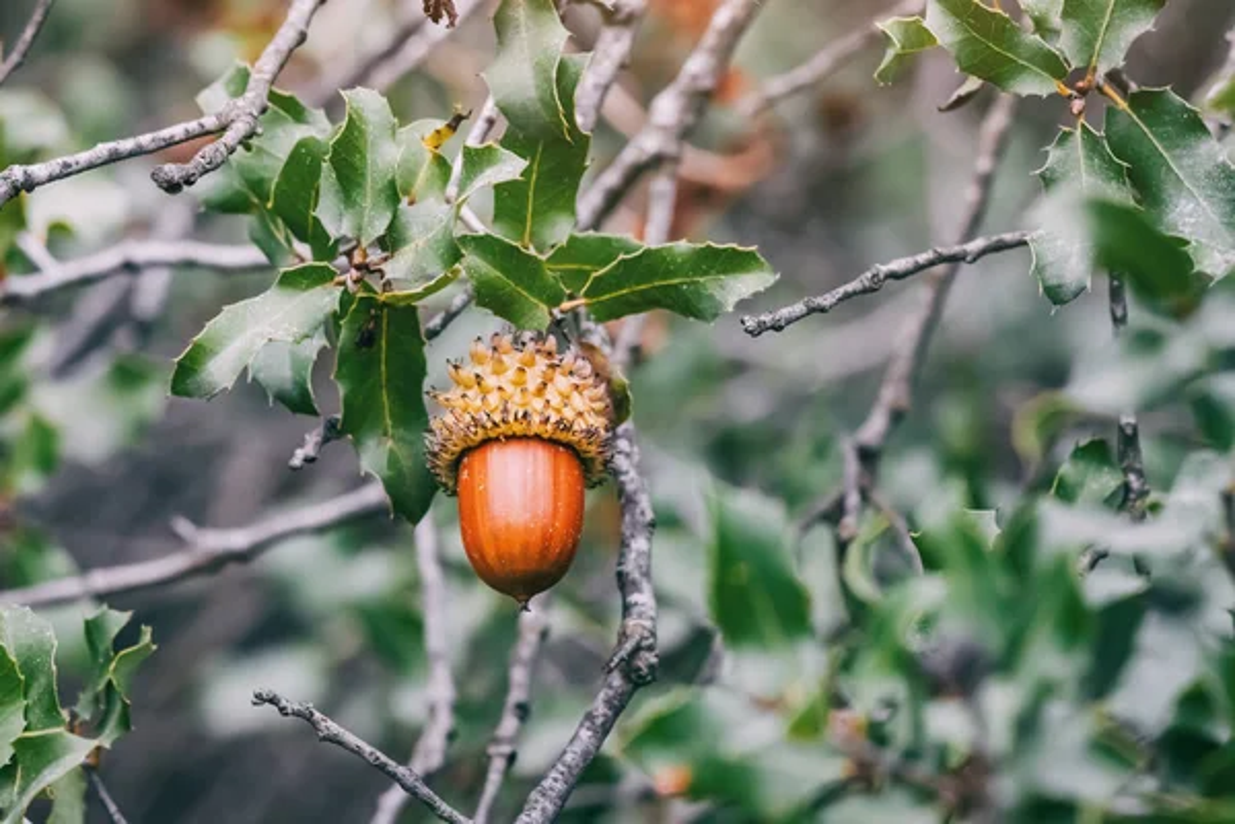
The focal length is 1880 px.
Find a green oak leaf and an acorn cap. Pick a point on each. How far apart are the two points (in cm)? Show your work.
Green oak leaf: pixel (385, 398), depth ≈ 21.9 cm
Acorn cap: pixel (521, 404), depth ≈ 21.7 cm
Gap in the image plane ≈ 1.6 cm
Depth gap = 21.9 - 21.7 = 0.2 cm
Straight-line distance = sqrt(gap in the image plane^2 + depth gap^2) = sqrt(1.6^2 + 0.2^2) = 1.6 cm
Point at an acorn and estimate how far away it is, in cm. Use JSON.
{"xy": [521, 456], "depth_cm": 21.8}
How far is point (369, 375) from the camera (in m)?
0.216
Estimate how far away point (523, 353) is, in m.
0.219
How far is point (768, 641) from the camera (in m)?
0.209
